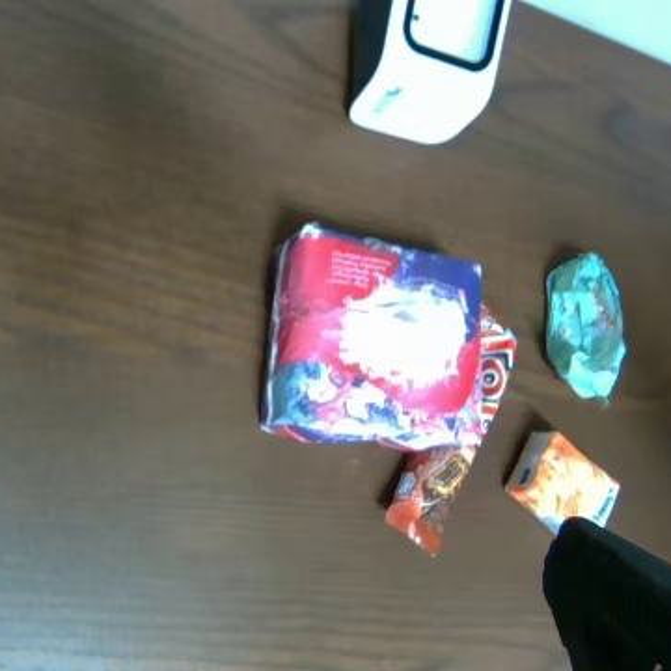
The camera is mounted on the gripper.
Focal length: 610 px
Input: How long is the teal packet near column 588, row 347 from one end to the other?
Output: Physically, the teal packet near column 588, row 347 is about 10.8 cm in length.
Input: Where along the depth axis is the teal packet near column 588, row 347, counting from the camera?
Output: The distance between the lens and the teal packet near column 588, row 347 is 44.0 cm.
